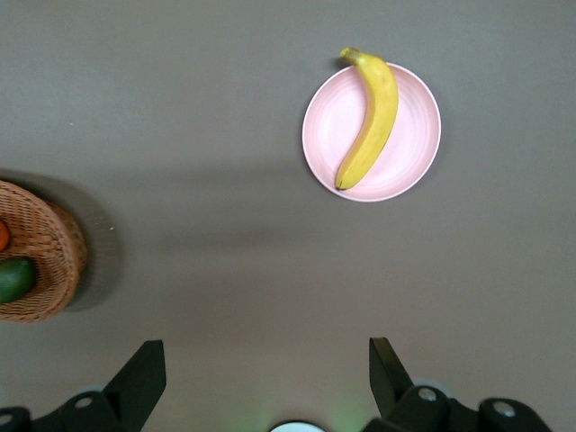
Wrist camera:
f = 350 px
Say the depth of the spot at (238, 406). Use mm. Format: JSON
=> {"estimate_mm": 677}
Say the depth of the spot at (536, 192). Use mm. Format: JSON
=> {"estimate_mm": 529}
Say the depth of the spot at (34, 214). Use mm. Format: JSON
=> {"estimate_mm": 562}
